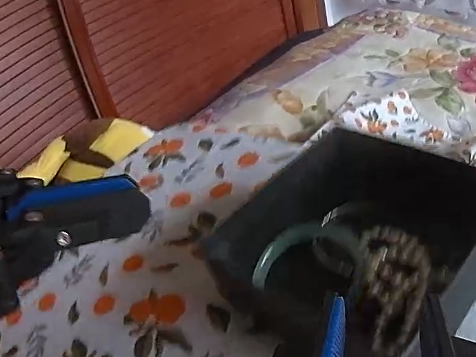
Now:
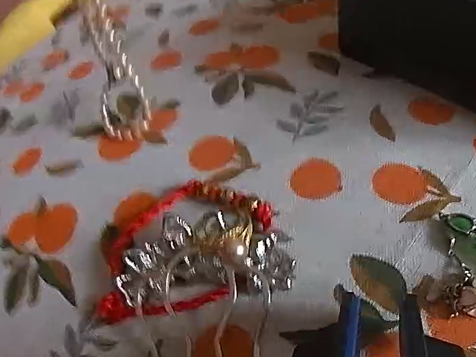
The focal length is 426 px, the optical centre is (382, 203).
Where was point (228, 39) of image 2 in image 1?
[149, 282]
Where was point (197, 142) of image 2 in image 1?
out of view
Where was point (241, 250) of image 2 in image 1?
out of view
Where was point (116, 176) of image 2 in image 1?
out of view
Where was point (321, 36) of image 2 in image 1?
hidden
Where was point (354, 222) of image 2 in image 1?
out of view
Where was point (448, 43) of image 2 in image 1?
[290, 325]
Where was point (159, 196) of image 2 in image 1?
out of view
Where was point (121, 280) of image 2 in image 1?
out of view
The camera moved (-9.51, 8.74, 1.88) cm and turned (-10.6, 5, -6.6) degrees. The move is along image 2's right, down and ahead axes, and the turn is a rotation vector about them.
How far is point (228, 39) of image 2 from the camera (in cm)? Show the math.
Same point in image 1: (149, 282)
Lens distortion: too large to triangulate
Depth ≈ 23.5 cm
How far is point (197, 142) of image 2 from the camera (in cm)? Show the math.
Same point in image 1: out of view, so can't triangulate
Depth ≈ 17.9 cm
